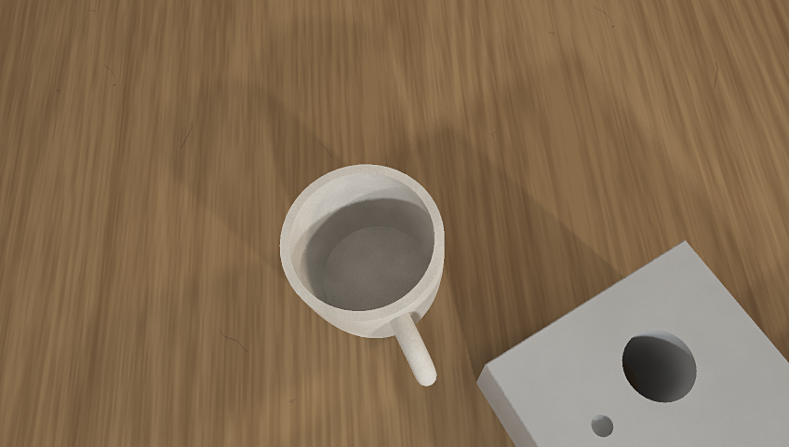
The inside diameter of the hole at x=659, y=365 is 3 centimeters.
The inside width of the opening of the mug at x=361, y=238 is 7 centimeters.
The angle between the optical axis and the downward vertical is 21°.
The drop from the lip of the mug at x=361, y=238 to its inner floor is 6 centimeters.
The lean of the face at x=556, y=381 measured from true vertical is 90°.
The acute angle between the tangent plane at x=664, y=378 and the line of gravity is 0°.
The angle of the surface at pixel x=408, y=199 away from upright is 1°.
